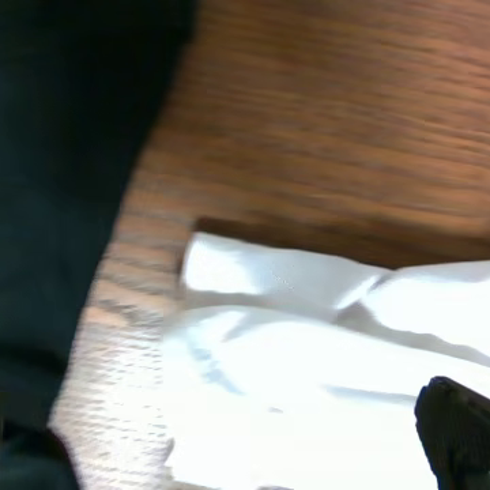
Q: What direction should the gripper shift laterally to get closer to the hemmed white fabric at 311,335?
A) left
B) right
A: B)
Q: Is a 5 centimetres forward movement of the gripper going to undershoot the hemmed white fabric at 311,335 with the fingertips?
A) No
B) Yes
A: B)
